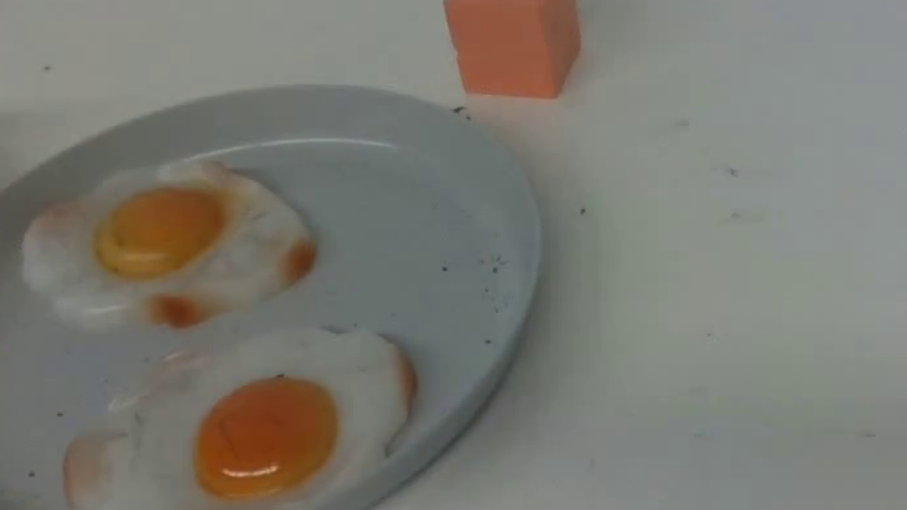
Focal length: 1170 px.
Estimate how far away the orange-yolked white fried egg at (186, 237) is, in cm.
34.3
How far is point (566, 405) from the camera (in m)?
0.31
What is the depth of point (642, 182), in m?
0.38
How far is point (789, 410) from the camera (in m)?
0.30
